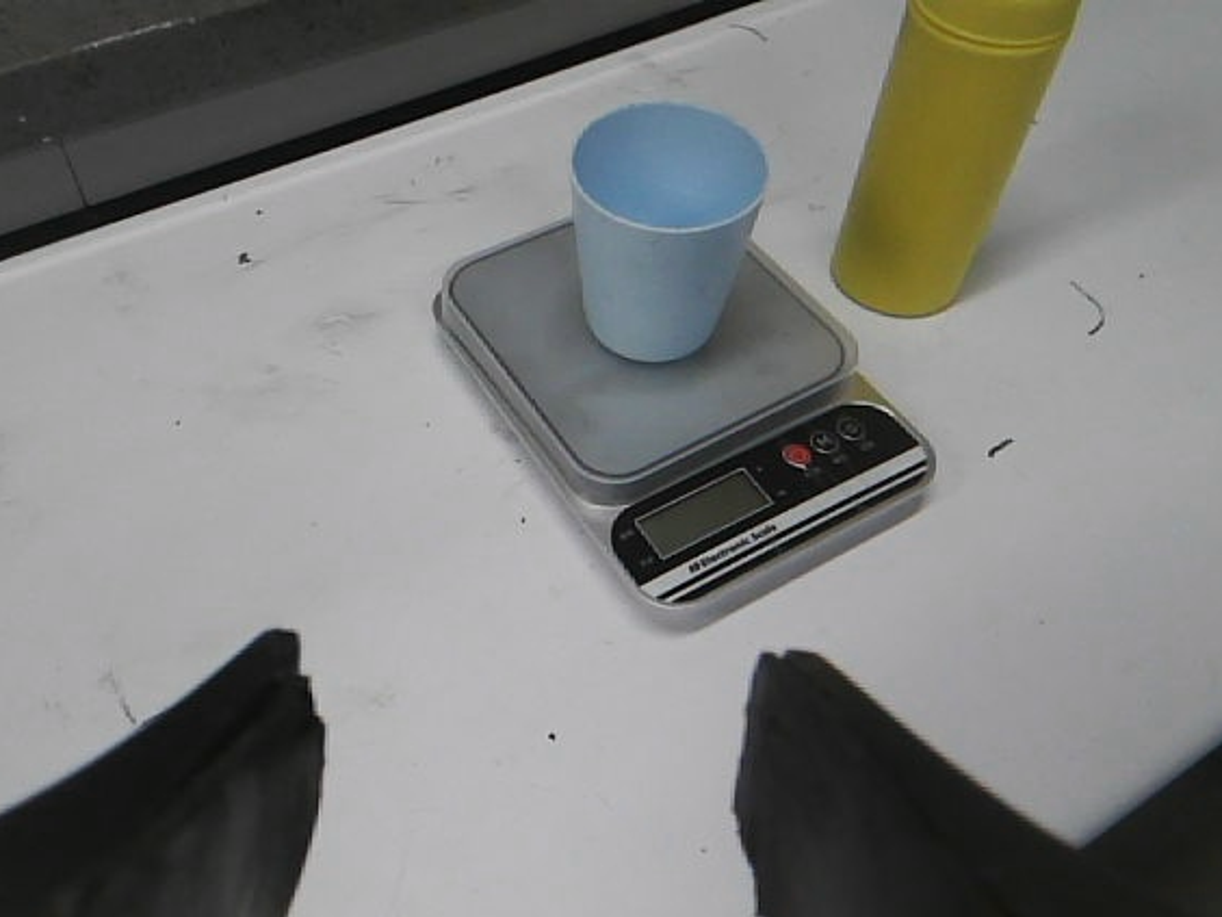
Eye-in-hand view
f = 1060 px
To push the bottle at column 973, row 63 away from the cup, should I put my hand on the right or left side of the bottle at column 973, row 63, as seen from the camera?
Left.

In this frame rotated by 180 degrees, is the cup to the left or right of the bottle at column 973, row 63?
Right.

